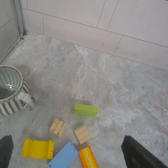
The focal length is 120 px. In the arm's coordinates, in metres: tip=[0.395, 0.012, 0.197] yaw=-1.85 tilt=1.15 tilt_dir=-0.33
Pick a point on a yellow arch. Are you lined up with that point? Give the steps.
Yellow arch: at (37, 148)
Going straight down, the gripper lands at: (55, 163)
Error right in the image ≈ -0.038 m
Error up in the image ≈ 0.023 m
Image right, in the arm's axes = (cos(yaw), sin(yaw)) = (cos(-1.85), sin(-1.85)) = (-0.276, -0.961)
Image up, in the arm's axes = (-sin(yaw), cos(yaw)) = (0.961, -0.276)
Move = error right * image right + error up * image up = -0.038 * (-0.276, -0.961) + 0.023 * (0.961, -0.276) = (0.033, 0.030) m
Goal = tip + move = (0.395, 0.012) + (0.033, 0.030) = (0.428, 0.042) m
Distance to move = sqrt(0.033^2 + 0.030^2) = 0.045 m
Lined up (within 0.02 m)? 0.045 >= 0.02, so no
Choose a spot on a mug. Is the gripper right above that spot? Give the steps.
Mug: at (3, 90)
Going straight down, the gripper lands at: (55, 163)
Error right in the image ≈ -0.140 m
Error up in the image ≈ 0.141 m
Image right, in the arm's axes = (cos(yaw), sin(yaw)) = (cos(-1.85), sin(-1.85)) = (-0.276, -0.961)
Image up, in the arm's axes = (-sin(yaw), cos(yaw)) = (0.961, -0.276)
Move = error right * image right + error up * image up = -0.140 * (-0.276, -0.961) + 0.141 * (0.961, -0.276) = (0.174, 0.096) m
Goal = tip + move = (0.395, 0.012) + (0.174, 0.096) = (0.569, 0.108) m
Distance to move = sqrt(0.174^2 + 0.096^2) = 0.199 m
Lined up (within 0.02 m)? 0.199 >= 0.02, so no
